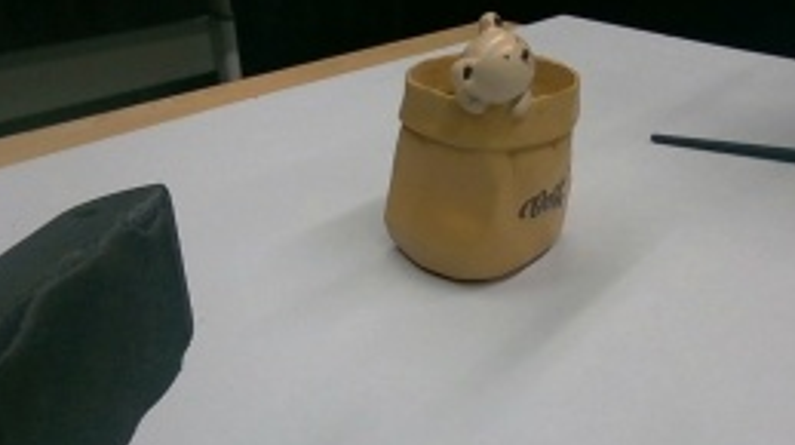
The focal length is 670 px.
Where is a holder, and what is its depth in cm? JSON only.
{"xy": [477, 167], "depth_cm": 25.3}
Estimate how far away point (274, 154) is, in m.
0.386
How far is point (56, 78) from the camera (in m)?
1.607
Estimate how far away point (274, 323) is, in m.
0.251
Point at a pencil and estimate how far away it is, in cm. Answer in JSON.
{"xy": [778, 151], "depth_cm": 40.8}
